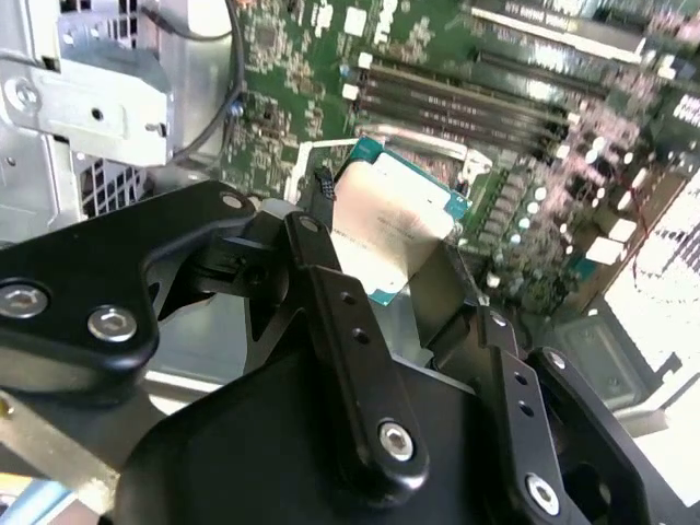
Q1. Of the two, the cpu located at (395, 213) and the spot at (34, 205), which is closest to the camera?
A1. the cpu located at (395, 213)

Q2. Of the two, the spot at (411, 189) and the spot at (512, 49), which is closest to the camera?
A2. the spot at (411, 189)

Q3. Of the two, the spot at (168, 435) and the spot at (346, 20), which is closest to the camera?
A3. the spot at (168, 435)

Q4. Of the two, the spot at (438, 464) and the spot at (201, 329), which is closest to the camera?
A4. the spot at (438, 464)

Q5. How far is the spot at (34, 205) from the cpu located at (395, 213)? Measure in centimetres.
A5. 23.4 cm

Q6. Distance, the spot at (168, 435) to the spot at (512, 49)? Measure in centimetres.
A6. 29.6 cm

